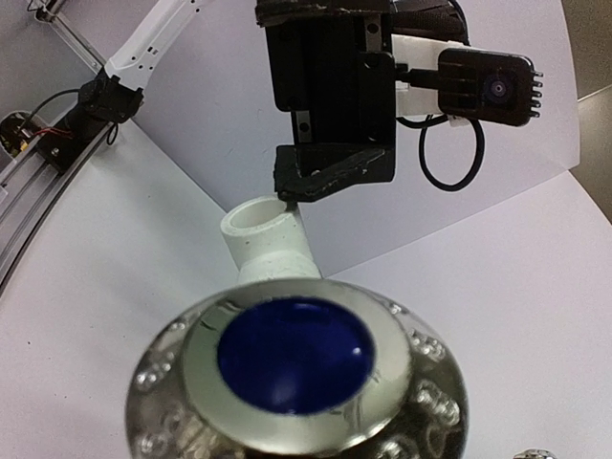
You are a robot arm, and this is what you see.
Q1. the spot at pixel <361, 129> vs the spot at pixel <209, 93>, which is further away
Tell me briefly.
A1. Farther: the spot at pixel <209, 93>

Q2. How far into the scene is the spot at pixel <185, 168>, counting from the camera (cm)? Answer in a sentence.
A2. Its depth is about 75.7 cm.

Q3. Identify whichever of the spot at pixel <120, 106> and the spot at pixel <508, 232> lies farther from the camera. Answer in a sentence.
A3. It would be the spot at pixel <508, 232>.

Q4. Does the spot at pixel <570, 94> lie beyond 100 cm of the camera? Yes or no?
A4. No

